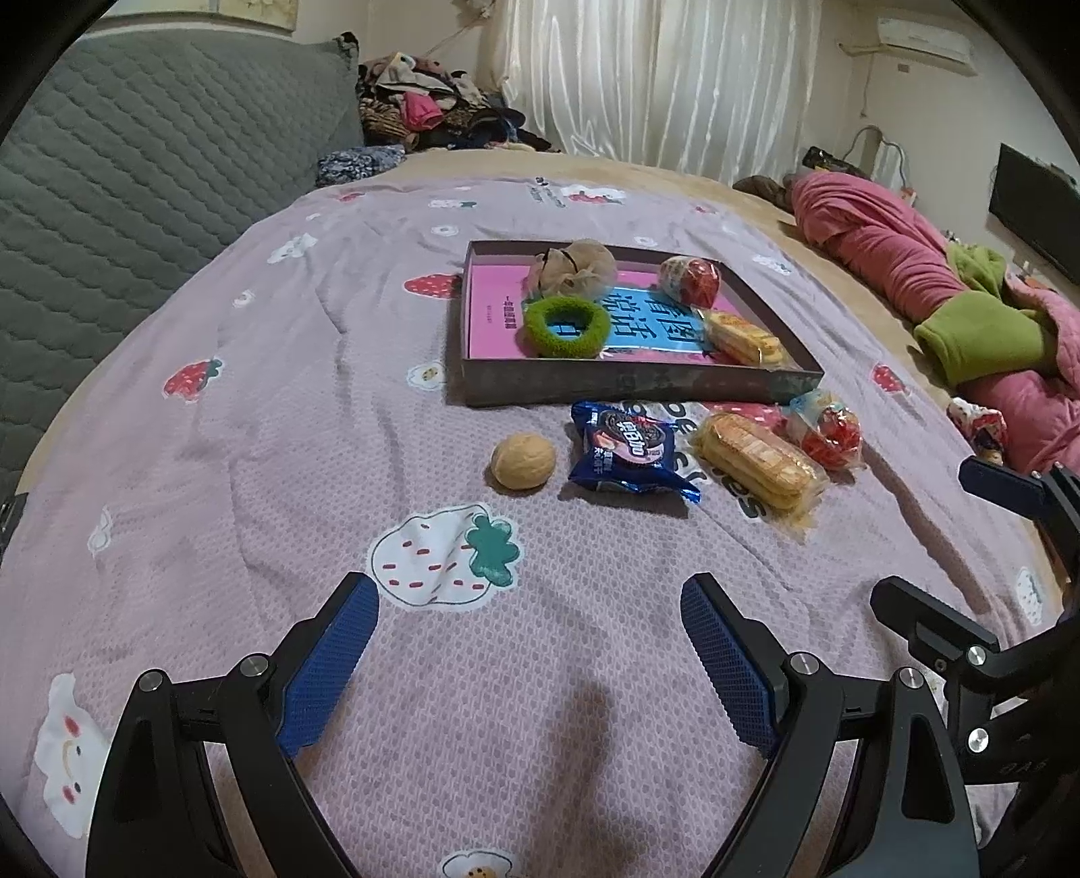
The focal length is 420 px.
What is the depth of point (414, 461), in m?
0.23
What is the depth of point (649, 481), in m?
0.22
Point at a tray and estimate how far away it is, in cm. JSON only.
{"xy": [628, 389], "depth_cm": 28.7}
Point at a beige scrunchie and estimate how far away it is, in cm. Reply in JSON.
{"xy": [574, 267], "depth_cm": 35.6}
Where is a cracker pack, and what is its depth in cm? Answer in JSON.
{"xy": [760, 461], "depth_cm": 21.7}
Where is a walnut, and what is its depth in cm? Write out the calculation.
Location: (522, 461)
Endpoints: (489, 462), (556, 462)
Span in the image = 556 − 489 = 67 px
Physical span ≈ 3.6 cm
Depth = focal length × physical span ÷ span in the image = 420 × 3.6 ÷ 67 = 22.6 cm
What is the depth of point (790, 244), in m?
0.72
